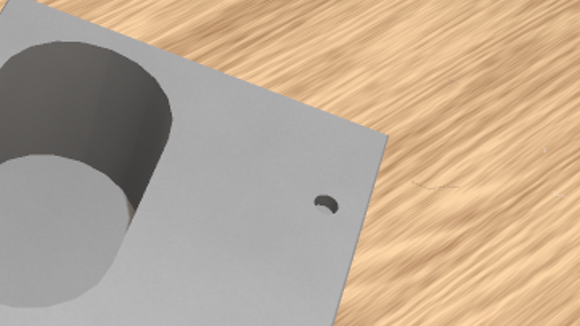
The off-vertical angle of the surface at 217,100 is 90 deg.
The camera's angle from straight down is 45 deg.
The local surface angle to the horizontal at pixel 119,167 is 90 deg.
